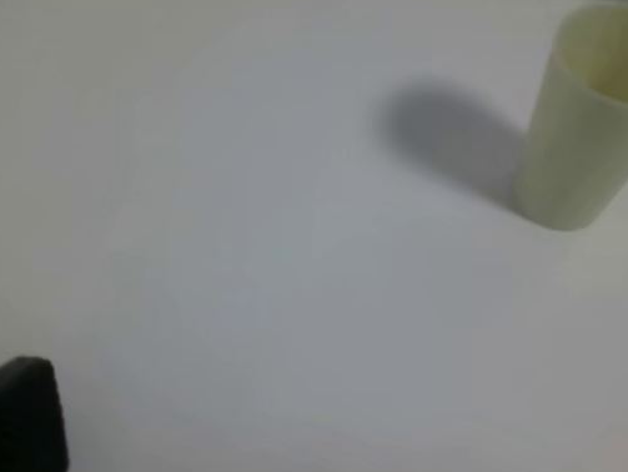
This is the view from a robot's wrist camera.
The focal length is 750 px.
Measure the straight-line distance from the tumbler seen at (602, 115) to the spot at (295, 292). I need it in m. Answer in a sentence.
Between the tumbler seen at (602, 115) and the spot at (295, 292), the distance is 0.154 m.
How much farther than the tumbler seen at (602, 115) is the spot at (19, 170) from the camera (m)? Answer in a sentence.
The front-to-back separation from the tumbler seen at (602, 115) back to the spot at (19, 170) is 0.084 m.
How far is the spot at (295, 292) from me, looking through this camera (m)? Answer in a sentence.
The depth of the spot at (295, 292) is 0.355 m.
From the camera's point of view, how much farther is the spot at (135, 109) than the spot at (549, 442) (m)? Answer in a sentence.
Seen from the camera, the spot at (135, 109) lies further off than the spot at (549, 442) by about 0.107 m.
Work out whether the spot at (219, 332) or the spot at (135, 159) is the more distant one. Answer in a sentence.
In this photo, of the spot at (219, 332) and the spot at (135, 159), the more distant one is the spot at (135, 159).
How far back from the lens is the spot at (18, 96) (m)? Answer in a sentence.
From the viewpoint of this photo, the spot at (18, 96) is 0.424 m away.
